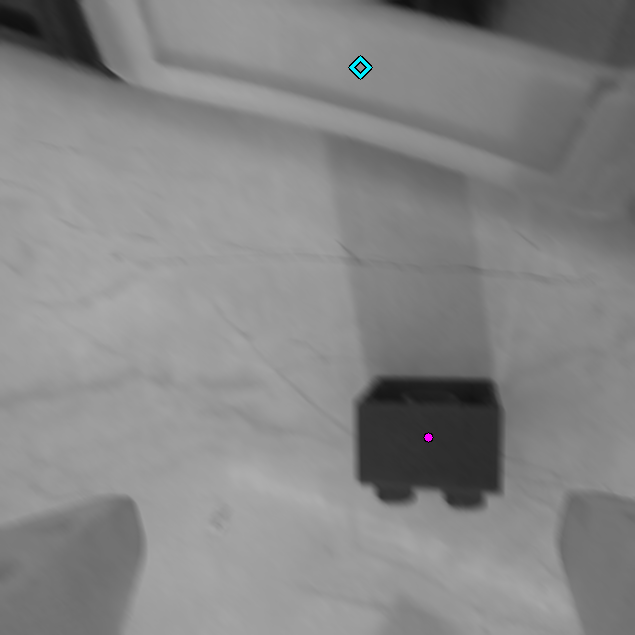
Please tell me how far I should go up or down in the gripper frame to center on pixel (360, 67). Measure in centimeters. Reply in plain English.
I'd say 7.2 cm up.
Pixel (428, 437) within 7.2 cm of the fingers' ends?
Yes.
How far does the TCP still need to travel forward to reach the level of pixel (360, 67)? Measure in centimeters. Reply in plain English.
About 4.2 cm along the axis.
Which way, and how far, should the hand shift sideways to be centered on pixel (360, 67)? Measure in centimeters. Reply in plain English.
About 0.2 cm right.
